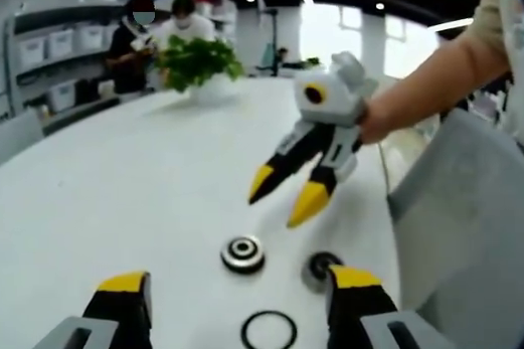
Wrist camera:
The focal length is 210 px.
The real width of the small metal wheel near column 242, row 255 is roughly 42 millimeters.
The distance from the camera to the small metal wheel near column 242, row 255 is 194 millimeters.
